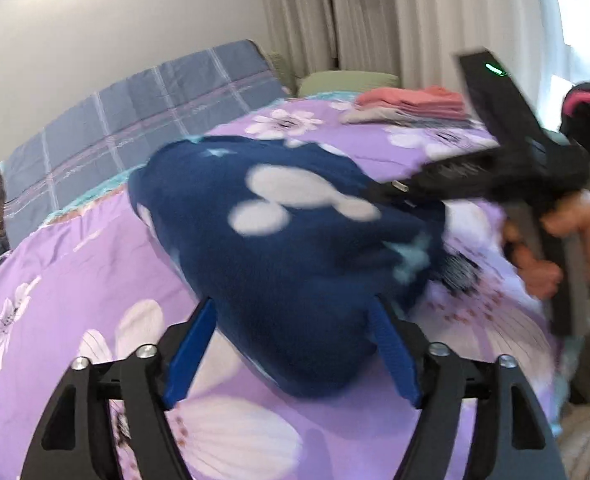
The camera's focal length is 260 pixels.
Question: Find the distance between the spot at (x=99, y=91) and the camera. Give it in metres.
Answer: 0.763 m.

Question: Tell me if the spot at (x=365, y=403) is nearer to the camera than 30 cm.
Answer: Yep.

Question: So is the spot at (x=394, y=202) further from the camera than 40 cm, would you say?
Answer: Nope.

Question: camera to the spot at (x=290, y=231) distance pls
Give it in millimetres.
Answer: 149 mm.

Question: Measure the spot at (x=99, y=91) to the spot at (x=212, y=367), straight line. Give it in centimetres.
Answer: 127.0 cm.

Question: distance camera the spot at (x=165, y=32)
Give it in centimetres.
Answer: 90.6 cm.

